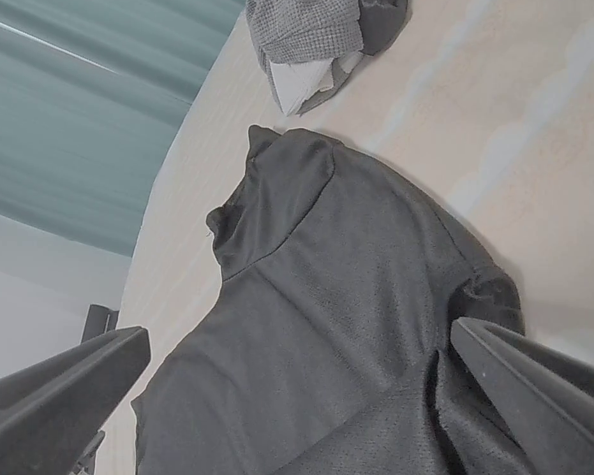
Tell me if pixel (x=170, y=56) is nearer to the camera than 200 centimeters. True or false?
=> true
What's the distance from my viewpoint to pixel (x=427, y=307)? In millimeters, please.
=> 138 millimeters
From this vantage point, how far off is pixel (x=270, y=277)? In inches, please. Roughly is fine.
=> 10 inches
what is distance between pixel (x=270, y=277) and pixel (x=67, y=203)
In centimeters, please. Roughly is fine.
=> 236 centimeters
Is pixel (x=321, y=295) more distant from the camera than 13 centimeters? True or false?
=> true
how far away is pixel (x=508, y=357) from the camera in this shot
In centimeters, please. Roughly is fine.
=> 7 centimeters
